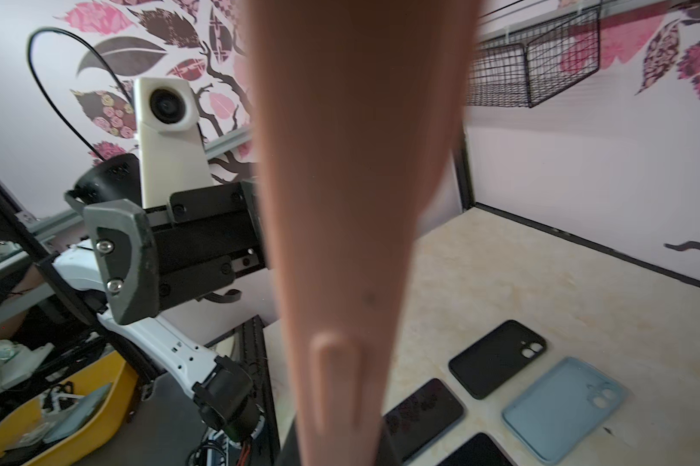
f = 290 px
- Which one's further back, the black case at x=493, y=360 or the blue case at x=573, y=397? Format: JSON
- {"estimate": "black case"}
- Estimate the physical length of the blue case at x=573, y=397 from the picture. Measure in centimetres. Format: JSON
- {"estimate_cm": 15.0}
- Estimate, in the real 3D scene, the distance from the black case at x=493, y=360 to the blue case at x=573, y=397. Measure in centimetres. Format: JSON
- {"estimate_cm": 10.5}
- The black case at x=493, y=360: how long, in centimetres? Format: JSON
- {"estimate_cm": 15.2}
